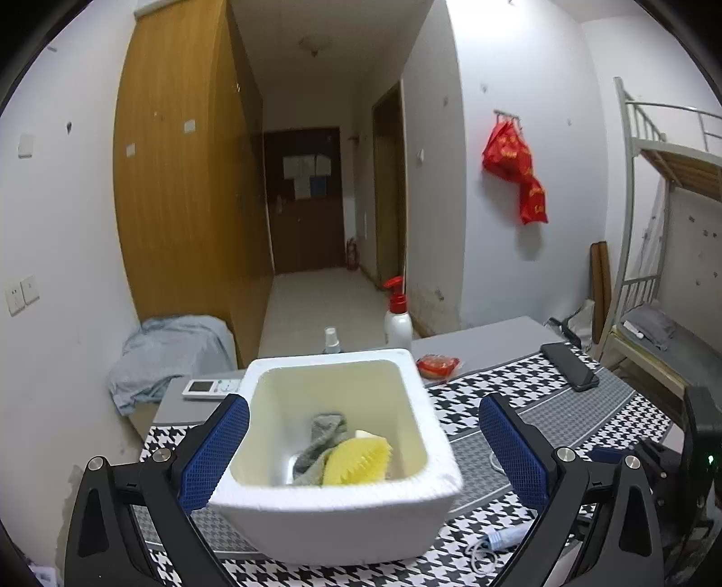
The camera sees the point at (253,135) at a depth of 235 cm.
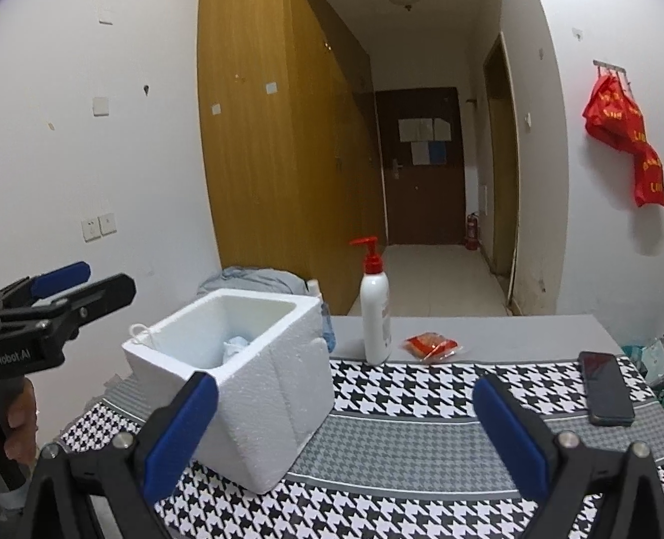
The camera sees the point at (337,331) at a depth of 60 cm.
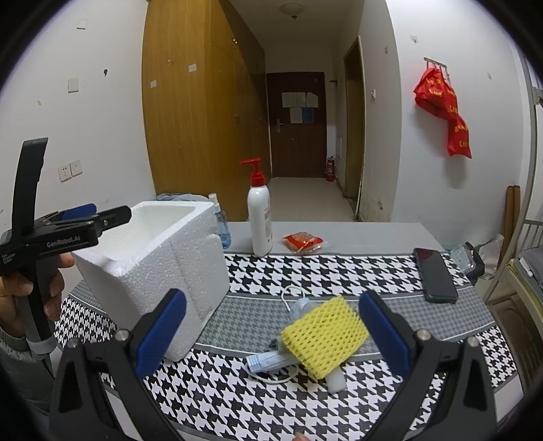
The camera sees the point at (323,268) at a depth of 40 cm.
